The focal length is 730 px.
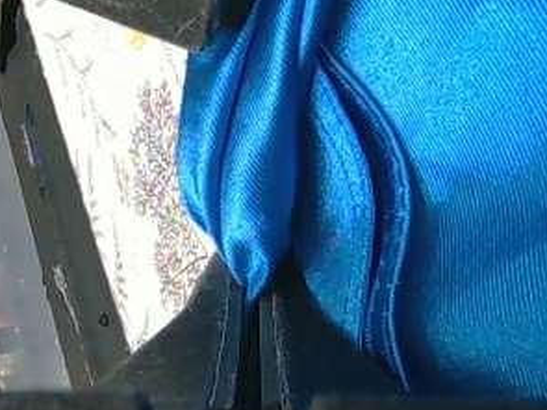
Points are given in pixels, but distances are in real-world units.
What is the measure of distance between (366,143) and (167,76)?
101 mm

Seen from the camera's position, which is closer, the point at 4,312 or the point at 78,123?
the point at 78,123

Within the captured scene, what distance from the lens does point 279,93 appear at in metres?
0.112

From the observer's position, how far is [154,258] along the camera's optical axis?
234 millimetres

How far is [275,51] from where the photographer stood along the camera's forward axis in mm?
111

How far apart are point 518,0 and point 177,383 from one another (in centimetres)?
6.1

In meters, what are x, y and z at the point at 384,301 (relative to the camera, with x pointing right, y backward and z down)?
(0.017, -0.114, 0.015)

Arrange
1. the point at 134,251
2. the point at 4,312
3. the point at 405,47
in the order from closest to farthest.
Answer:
the point at 405,47 → the point at 134,251 → the point at 4,312

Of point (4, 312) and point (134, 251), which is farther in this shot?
point (4, 312)

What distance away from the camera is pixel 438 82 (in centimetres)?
10.0

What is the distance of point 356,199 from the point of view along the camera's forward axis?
0.113m

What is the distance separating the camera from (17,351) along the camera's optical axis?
1.922 feet

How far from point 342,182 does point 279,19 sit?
2.7 centimetres

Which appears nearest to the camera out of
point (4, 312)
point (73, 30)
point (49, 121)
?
point (73, 30)

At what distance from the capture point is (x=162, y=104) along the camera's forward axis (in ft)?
0.679

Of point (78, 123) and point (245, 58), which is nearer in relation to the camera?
point (245, 58)

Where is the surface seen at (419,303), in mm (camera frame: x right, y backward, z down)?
(22, -111, 15)

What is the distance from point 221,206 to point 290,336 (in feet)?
0.099

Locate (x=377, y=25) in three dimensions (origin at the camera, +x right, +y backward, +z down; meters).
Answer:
(0.015, -0.108, -0.027)

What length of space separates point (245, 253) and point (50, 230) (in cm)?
28.8

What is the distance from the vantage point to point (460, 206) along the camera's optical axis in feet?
0.332

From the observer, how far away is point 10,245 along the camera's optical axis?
52.8 cm

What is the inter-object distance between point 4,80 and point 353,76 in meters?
0.384
